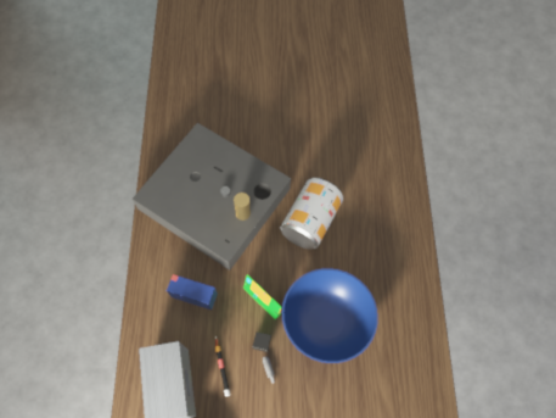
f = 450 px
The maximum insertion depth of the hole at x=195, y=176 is 4 mm.
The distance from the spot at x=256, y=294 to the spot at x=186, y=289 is 118 mm.
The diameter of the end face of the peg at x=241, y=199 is 26 mm.
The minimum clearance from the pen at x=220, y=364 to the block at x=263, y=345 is 53 mm.
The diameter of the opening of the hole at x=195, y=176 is 20 mm.
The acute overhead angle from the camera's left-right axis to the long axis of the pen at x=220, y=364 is 75 degrees.
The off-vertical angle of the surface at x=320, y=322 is 90 degrees.
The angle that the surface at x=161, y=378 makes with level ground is 0 degrees.
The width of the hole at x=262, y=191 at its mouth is 33 mm.
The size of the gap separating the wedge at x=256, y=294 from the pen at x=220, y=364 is 93 mm.
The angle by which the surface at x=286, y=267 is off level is 0 degrees.
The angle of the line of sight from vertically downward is 25 degrees.
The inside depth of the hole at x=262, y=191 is 29 mm.
